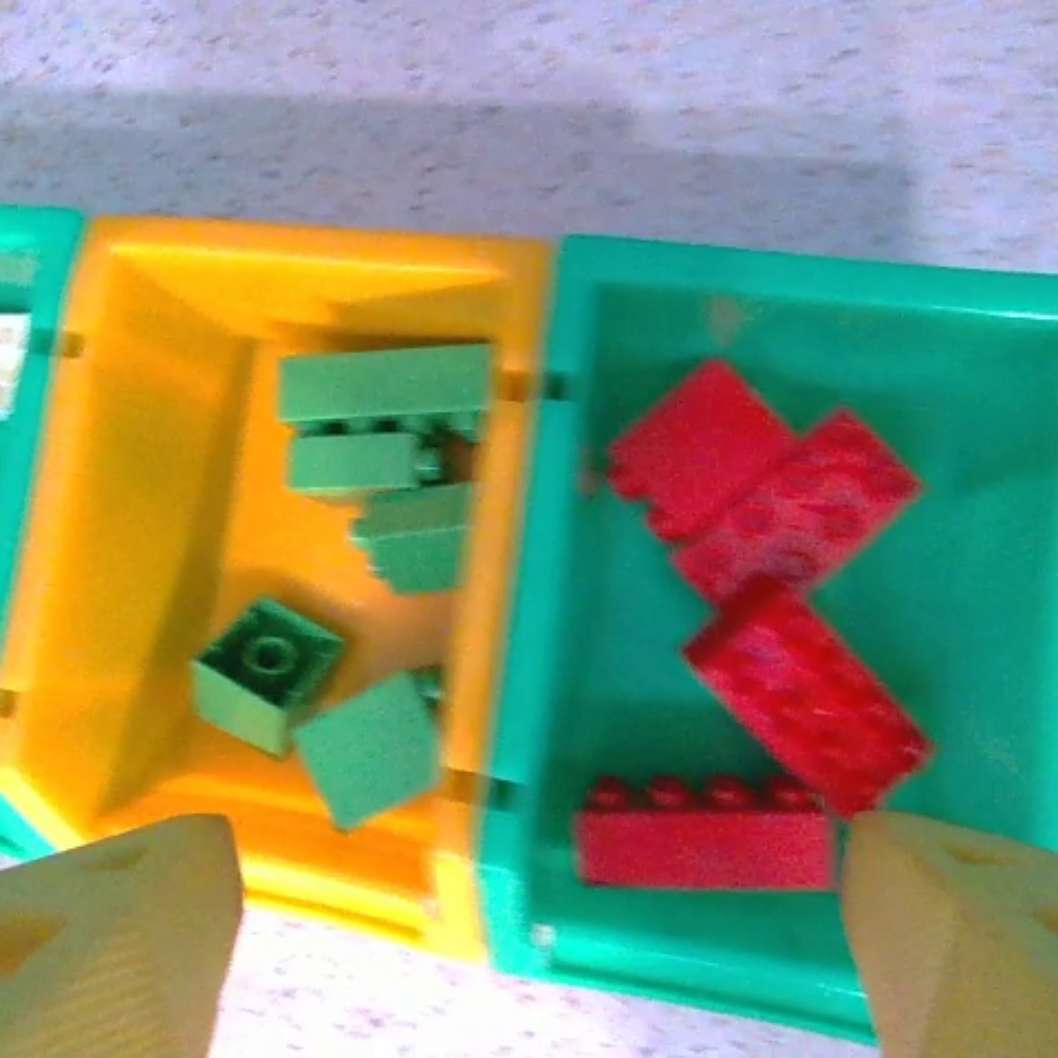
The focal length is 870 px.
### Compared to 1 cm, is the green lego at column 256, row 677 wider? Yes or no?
Yes

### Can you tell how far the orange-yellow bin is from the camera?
About 25.4 cm

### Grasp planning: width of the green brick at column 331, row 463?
About 1.6 cm

